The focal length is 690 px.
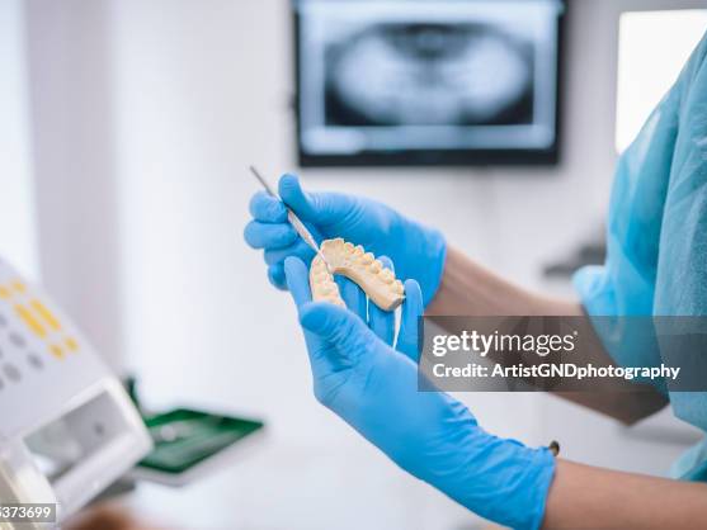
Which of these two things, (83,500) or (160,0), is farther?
(160,0)

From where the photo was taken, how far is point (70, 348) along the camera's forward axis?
0.76 m

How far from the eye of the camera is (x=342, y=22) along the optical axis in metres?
1.63

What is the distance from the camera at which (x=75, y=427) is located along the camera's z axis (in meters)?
0.80

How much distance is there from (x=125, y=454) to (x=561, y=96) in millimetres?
1296

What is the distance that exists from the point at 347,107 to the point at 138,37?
64 cm

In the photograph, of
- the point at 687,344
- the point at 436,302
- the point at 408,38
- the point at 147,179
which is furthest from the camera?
the point at 147,179

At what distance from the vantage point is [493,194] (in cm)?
179

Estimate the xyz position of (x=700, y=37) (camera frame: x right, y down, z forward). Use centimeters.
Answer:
(30, -20, 60)

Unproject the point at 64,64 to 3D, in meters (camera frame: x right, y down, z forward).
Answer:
(-0.73, -0.51, 1.74)

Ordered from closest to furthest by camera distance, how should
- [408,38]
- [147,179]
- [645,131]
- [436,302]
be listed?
[645,131] → [436,302] → [408,38] → [147,179]

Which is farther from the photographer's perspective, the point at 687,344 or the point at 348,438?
the point at 348,438

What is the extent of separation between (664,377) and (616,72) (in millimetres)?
276

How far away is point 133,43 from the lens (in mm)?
1878

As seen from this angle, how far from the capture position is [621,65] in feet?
1.98

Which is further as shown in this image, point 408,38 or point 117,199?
point 117,199

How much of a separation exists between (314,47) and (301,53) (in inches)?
1.3

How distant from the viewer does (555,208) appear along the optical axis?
1.77m

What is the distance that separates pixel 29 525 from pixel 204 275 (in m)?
1.34

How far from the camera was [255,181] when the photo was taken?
1884 mm

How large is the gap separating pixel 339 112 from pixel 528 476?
126cm

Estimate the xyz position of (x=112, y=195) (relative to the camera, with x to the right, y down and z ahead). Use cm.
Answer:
(-67, -19, 193)

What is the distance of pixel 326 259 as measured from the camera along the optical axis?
60cm
